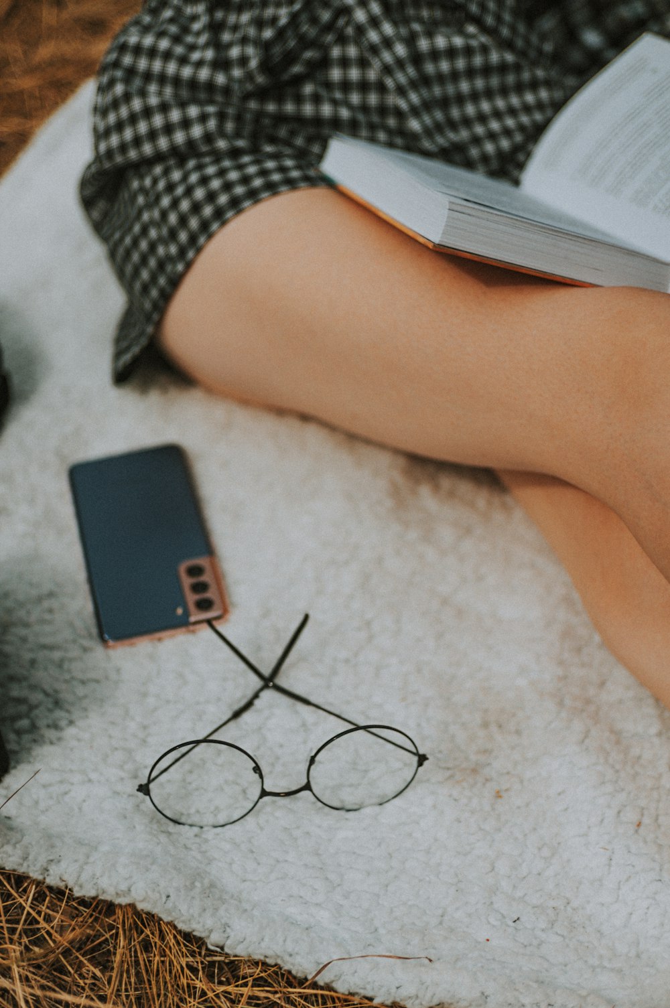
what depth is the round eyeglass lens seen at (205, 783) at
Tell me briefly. The round eyeglass lens seen at (205, 783) sits about 530 millimetres away.
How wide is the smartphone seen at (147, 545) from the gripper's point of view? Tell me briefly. 65 millimetres or so.
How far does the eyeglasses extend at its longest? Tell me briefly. Roughly 137 millimetres.
